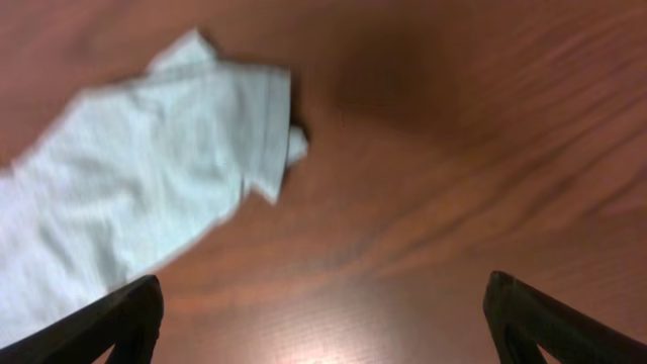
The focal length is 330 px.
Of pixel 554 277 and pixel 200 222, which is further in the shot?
pixel 200 222

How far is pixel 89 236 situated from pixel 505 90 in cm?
33.7

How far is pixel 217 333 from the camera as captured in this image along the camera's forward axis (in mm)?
243

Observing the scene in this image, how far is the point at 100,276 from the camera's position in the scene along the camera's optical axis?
0.261m

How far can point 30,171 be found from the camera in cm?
27.8

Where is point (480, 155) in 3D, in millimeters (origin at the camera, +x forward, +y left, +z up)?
(224, -110, 17)

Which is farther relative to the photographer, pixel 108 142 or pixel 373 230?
pixel 108 142

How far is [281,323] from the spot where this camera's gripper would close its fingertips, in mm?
160

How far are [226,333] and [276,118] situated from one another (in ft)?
0.539

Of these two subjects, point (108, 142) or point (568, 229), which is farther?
point (108, 142)

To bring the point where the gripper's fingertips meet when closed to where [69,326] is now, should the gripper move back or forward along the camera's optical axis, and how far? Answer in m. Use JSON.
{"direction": "back", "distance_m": 0.030}

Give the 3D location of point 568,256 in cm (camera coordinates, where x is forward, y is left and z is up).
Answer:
(21.1, -16.1, -4.9)

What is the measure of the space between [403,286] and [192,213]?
0.543 ft

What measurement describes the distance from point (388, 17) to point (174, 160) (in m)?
0.196

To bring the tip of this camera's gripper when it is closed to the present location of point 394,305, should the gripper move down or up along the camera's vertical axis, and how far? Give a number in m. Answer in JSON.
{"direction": "down", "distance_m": 0.051}

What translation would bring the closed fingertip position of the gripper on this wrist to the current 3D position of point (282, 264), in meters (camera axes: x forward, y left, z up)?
(0.145, 0.028, -0.026)

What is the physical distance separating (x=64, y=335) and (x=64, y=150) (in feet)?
0.907

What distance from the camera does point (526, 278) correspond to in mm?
214

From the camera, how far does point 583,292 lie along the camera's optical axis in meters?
0.208

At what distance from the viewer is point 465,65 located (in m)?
0.230

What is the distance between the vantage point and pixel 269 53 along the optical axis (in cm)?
25.3

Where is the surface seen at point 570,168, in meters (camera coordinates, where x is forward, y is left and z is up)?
(0.215, -0.165, 0.008)

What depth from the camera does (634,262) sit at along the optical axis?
0.674 feet

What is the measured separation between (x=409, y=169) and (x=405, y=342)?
0.389ft

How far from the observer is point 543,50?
0.222 meters
